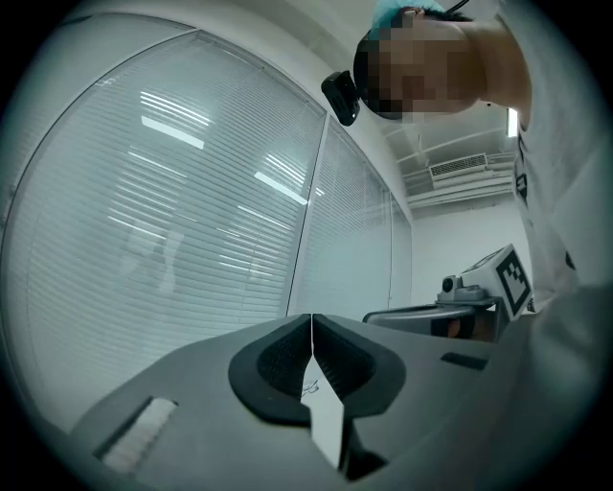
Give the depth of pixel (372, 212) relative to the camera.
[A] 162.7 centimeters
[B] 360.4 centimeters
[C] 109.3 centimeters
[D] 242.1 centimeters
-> C
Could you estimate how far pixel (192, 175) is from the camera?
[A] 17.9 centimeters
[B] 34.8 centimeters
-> B
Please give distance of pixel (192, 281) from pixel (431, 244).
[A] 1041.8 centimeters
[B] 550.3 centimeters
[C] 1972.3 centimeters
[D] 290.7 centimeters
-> D
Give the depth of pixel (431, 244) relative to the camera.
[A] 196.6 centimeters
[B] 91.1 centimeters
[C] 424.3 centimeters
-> A
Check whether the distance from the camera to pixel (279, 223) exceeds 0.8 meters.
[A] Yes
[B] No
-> B
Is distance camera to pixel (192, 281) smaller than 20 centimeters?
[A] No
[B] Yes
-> A
